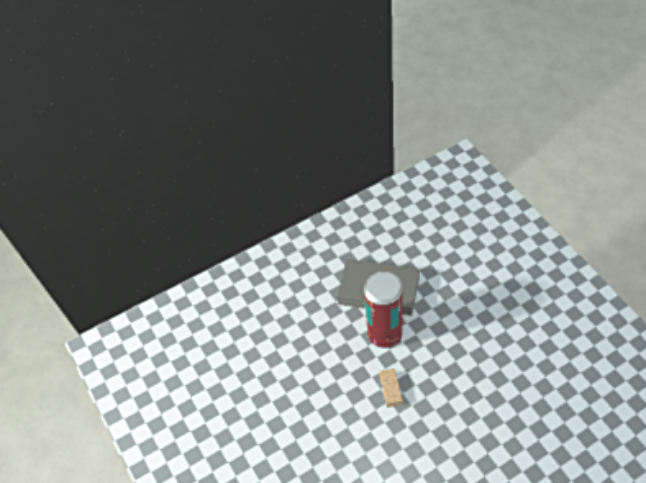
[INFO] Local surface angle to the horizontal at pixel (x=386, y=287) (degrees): 0°
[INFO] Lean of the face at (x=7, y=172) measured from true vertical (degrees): 0°
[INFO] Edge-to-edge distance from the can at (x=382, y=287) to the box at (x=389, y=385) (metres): 0.040m
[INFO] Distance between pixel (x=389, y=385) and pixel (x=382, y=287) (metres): 0.149m
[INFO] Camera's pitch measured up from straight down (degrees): 37°
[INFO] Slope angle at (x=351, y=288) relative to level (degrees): 1°
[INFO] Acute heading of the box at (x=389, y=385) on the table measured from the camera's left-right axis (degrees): 82°
